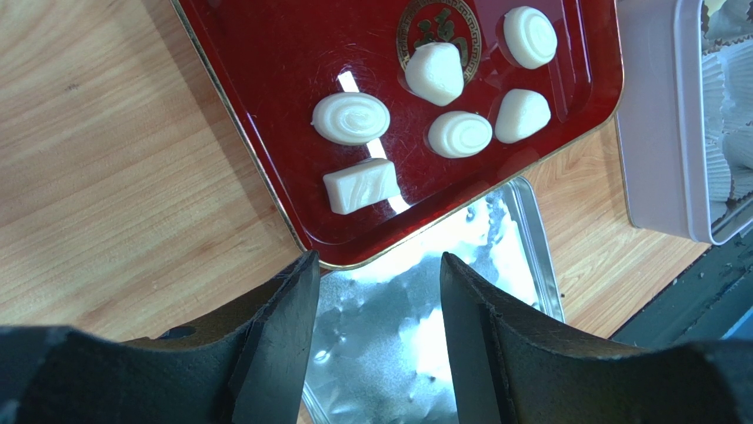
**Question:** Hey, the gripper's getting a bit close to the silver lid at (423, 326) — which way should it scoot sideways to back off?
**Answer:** left

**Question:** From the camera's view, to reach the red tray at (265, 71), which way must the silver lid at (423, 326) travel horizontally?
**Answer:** left

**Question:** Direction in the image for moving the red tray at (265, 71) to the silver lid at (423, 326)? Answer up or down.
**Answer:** down

